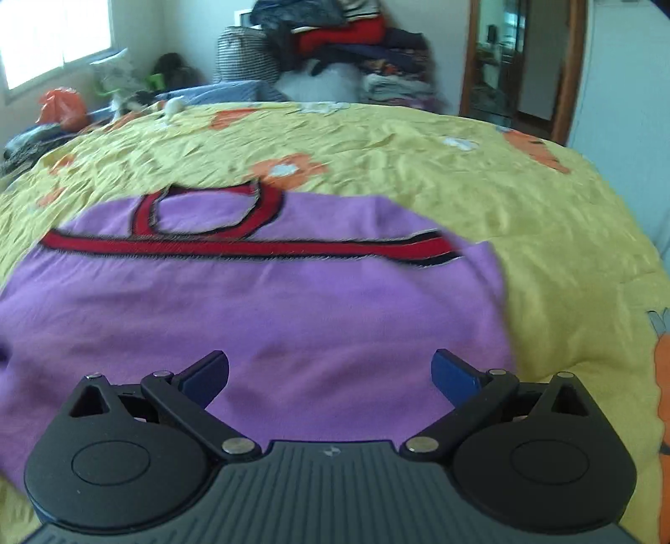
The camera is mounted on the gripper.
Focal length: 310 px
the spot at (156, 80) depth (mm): 1899
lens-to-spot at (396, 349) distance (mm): 159
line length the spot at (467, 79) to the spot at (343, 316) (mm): 2402
